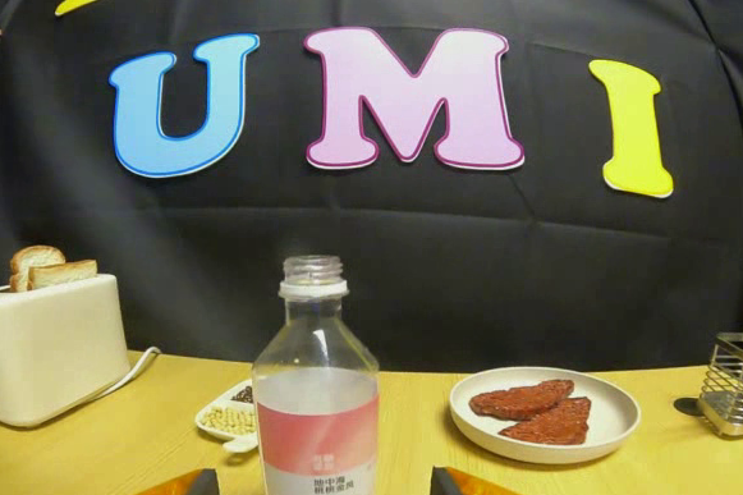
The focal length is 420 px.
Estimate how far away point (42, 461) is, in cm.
30.8
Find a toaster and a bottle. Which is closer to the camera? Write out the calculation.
Toaster: pixel (44, 338), depth ≈ 39.3 cm
Bottle: pixel (316, 363), depth ≈ 16.1 cm
Compare the depths: 16.1 < 39.3
Answer: bottle
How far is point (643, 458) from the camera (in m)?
0.263
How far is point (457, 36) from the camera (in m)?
0.538
